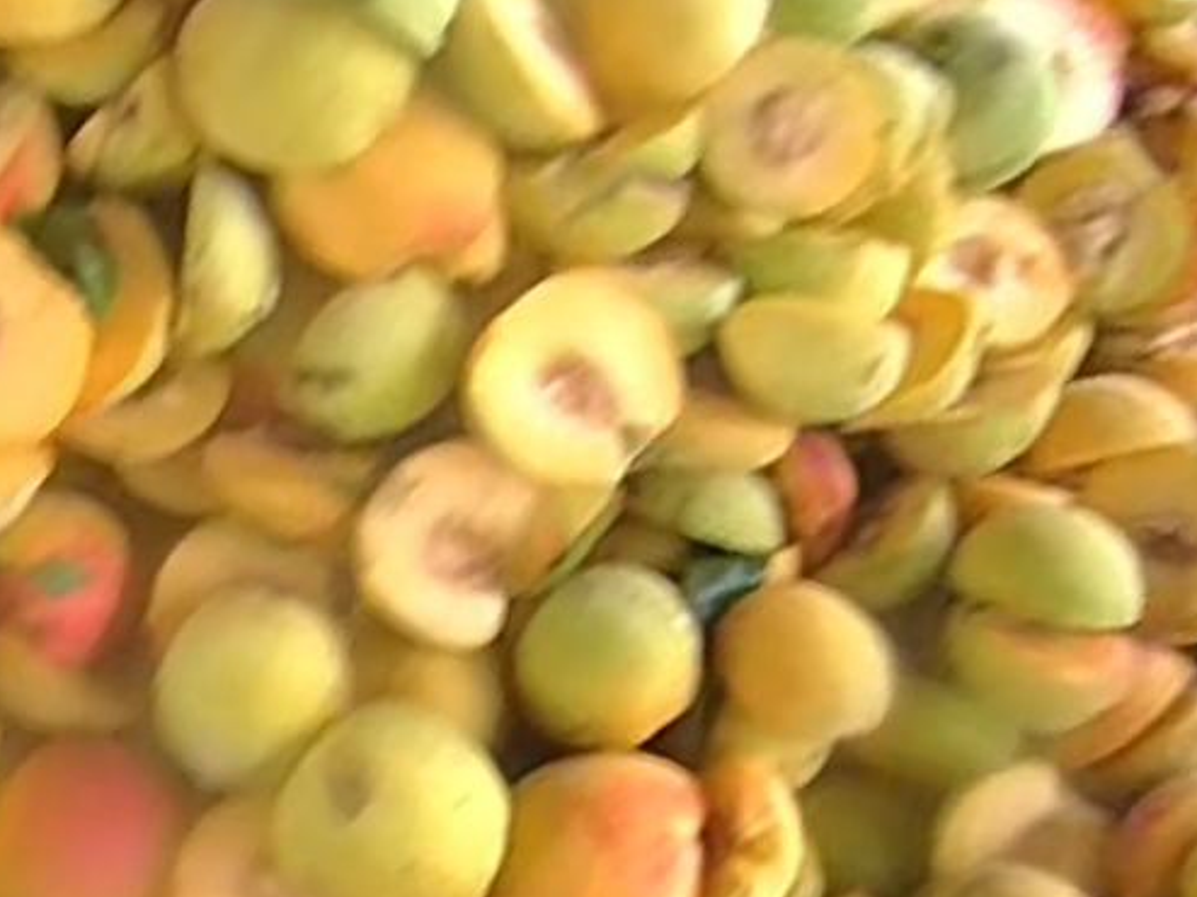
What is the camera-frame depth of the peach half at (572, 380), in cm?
47.7
